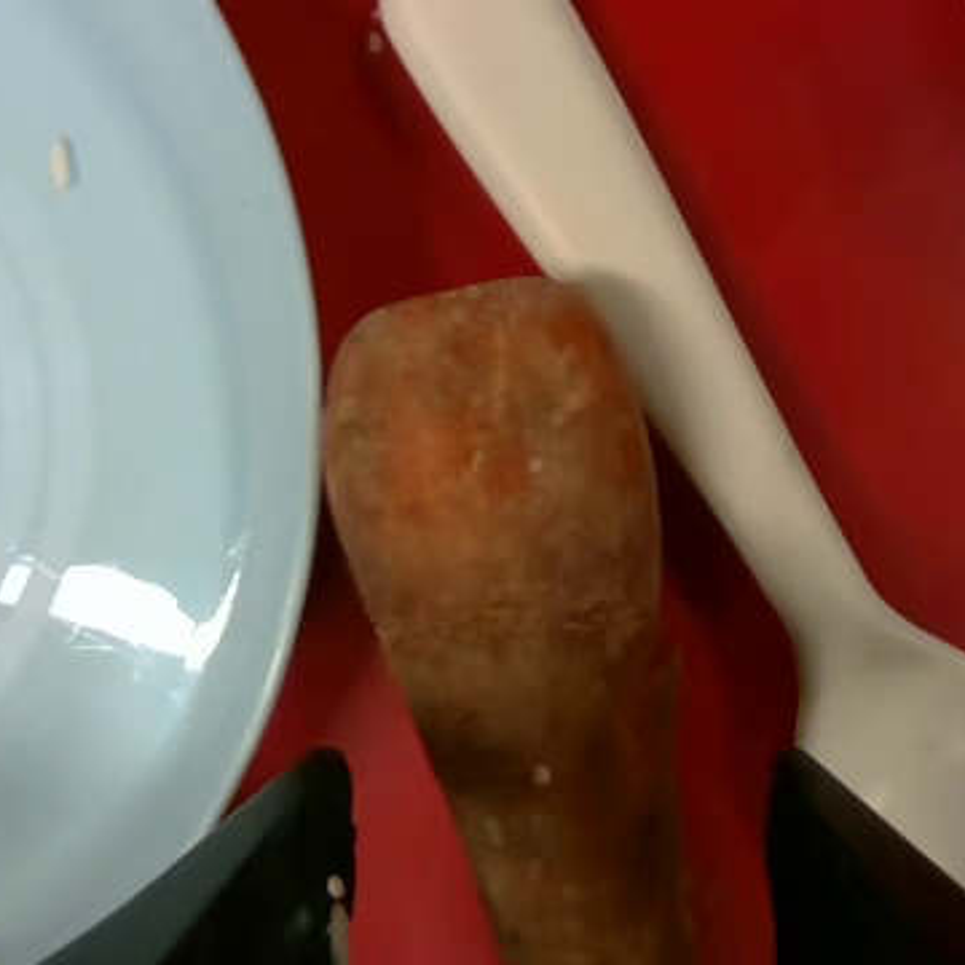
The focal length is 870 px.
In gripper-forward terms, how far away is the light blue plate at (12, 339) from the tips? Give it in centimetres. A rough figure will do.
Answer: 4 cm
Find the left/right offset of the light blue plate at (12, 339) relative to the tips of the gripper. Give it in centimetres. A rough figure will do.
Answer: left by 7 cm
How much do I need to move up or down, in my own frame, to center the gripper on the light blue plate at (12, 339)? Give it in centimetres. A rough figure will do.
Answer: up by 4 cm
